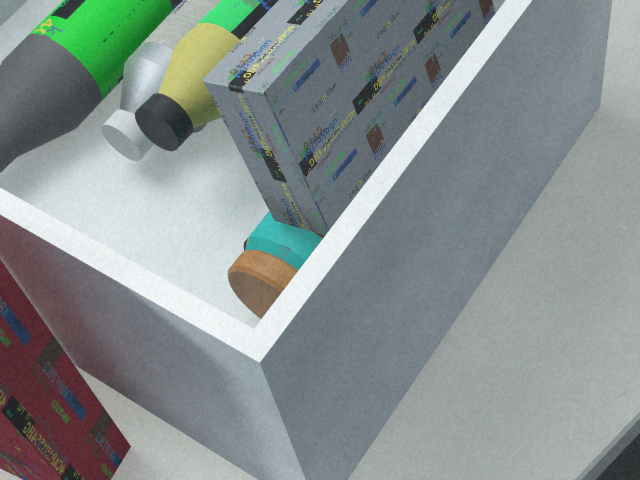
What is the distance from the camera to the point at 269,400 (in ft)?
1.443

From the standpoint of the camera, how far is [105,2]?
68.6 cm

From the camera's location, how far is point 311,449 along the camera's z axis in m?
0.495

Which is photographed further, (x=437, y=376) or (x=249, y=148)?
(x=437, y=376)

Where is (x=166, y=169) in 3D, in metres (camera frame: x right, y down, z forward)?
(-0.094, -0.043, 0.681)

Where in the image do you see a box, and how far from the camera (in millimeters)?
[335, 93], 520 millimeters

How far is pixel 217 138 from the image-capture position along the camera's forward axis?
0.689 m

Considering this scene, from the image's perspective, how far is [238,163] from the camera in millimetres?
676

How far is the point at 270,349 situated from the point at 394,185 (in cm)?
8.6

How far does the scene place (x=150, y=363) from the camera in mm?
509

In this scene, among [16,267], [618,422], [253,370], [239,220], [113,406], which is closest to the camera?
[253,370]

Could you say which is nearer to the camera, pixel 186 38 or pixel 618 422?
pixel 618 422

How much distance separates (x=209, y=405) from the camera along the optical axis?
504 millimetres

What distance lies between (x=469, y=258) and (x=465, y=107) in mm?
119

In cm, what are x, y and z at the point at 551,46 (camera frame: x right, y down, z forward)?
(11.3, -9.4, 54.0)

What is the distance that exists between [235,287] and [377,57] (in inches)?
5.70

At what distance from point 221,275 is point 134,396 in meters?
0.088

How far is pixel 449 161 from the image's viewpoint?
488mm
